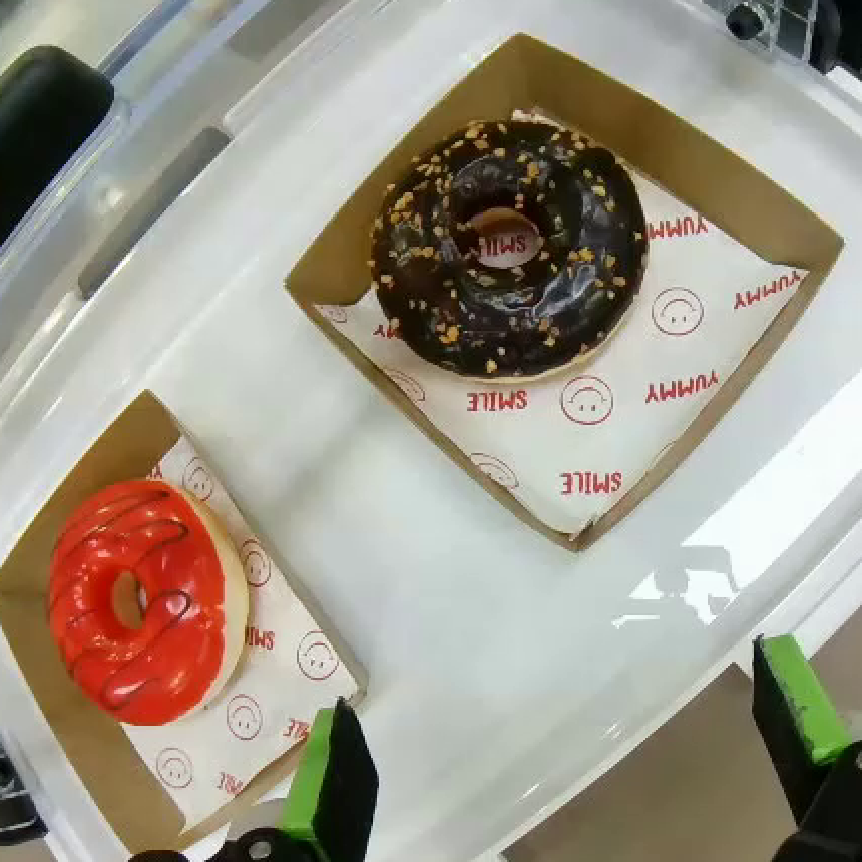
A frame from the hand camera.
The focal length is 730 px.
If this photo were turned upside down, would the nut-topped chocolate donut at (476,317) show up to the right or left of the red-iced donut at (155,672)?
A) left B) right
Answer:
A
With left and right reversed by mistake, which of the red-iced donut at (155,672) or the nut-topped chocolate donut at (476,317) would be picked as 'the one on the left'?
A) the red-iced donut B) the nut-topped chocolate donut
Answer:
B
